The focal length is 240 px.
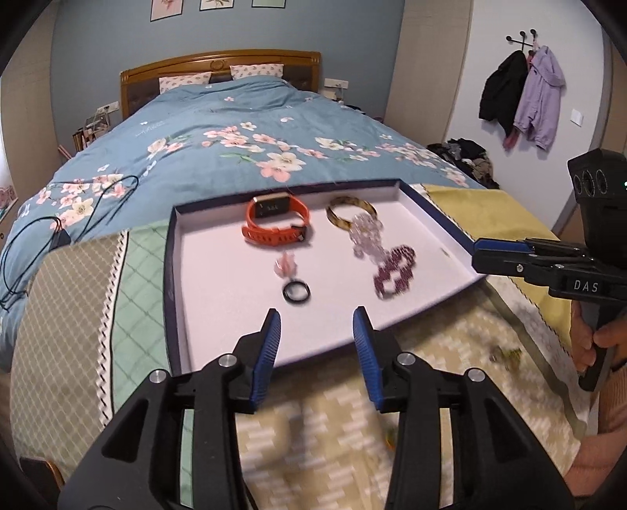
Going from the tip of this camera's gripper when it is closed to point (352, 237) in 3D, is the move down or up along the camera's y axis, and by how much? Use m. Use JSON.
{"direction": "up", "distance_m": 0.050}

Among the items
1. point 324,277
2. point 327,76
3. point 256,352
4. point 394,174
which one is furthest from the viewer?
point 327,76

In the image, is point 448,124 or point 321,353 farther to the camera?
point 448,124

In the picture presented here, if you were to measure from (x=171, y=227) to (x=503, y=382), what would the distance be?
1.108 feet

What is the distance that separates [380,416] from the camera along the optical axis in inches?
5.07

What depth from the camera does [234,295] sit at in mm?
187

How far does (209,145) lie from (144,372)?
55.5 cm

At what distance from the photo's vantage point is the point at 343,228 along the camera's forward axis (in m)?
0.27

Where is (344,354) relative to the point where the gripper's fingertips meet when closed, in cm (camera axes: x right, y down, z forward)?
(2.0, 3.5, 2.5)

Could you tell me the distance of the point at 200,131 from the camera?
63.1 cm

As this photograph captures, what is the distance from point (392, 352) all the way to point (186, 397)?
7.7 centimetres

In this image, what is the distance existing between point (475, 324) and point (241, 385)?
0.22 metres

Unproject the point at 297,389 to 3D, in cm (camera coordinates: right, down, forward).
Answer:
(-1.2, 8.9, 14.0)

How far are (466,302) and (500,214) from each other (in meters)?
0.30

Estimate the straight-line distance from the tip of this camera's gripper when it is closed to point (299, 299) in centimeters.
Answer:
6.3

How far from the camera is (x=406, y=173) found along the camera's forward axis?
643mm

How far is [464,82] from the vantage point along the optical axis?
4.268ft

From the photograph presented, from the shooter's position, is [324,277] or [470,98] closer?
[324,277]

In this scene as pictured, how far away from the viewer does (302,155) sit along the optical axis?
1.943 ft

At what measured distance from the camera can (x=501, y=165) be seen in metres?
1.27

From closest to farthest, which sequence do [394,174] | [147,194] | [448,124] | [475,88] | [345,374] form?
[345,374] < [147,194] < [394,174] < [475,88] < [448,124]

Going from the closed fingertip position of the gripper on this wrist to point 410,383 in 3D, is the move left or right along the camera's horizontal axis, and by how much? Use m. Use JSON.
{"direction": "right", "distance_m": 0.030}

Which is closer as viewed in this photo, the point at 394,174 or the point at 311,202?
the point at 311,202

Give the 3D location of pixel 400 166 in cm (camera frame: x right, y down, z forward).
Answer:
(26.4, -27.1, 68.9)

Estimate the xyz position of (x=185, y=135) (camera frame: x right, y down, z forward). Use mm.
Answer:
(-403, -361, 602)

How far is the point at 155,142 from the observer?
2.024 feet

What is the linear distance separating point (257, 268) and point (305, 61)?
2.24 m
